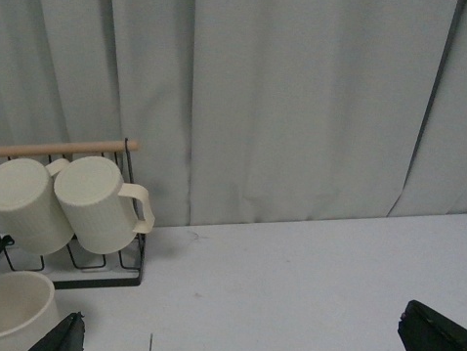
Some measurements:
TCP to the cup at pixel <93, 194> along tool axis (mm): 307
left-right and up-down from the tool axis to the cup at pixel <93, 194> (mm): 119 to the left, then 110 down
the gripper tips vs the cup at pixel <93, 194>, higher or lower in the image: lower
